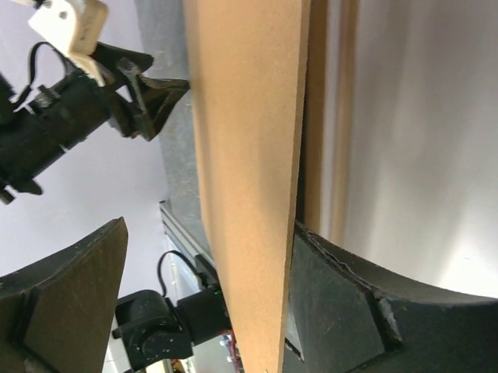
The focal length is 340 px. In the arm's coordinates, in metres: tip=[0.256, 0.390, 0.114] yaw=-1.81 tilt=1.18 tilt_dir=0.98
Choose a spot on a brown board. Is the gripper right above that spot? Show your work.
Brown board: at (264, 124)
Where the gripper would land: (264, 208)
Gap right in the image ≈ -0.006 m
Gap up in the image ≈ 0.040 m
Image right, in the arm's axes = (cos(yaw), sin(yaw)) = (cos(-1.81), sin(-1.81)) = (-0.237, -0.972)
Image up, in the arm's axes = (-sin(yaw), cos(yaw)) = (0.972, -0.237)
Move = gap right × image right + gap up × image up = -0.006 × (-0.237, -0.972) + 0.040 × (0.972, -0.237) = (0.040, -0.004) m
Target = tip + move = (0.256, 0.390) + (0.040, -0.004) = (0.296, 0.386) m
Length of the move = √(0.040² + (-0.004)²) = 0.040 m
Lined up (within 0.02 m)? 0.040 ≥ 0.02, so no
